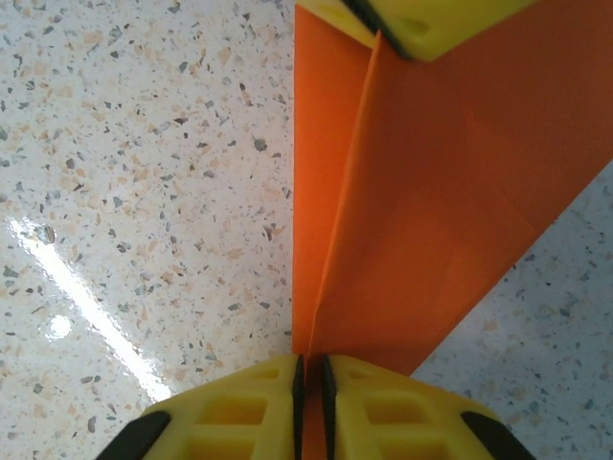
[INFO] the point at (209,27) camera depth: 4.1 in
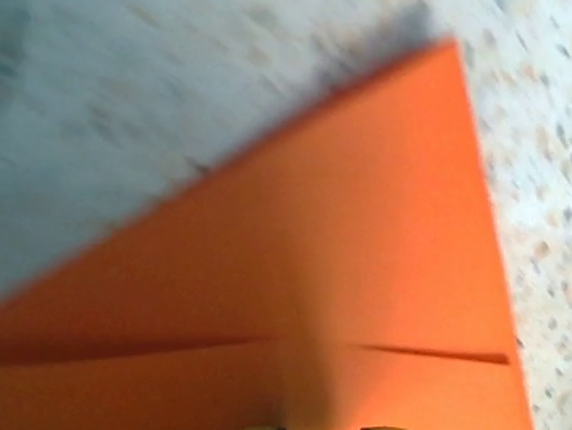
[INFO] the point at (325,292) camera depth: 3.4 in
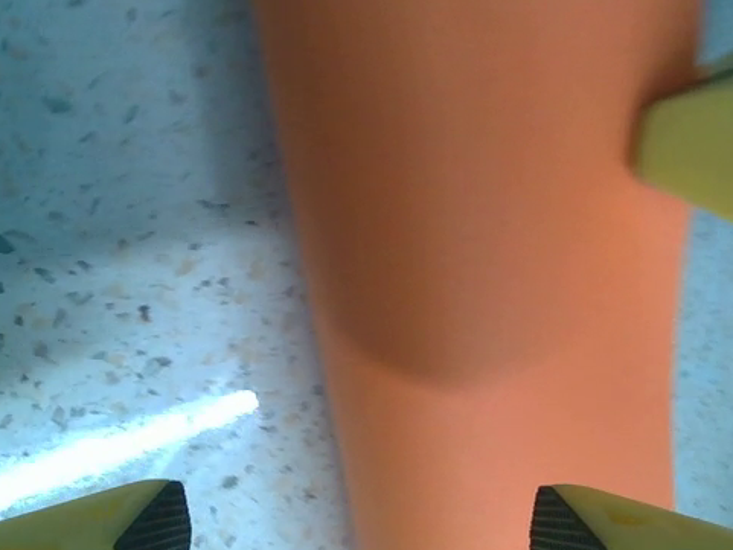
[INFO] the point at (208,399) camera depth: 5.2 in
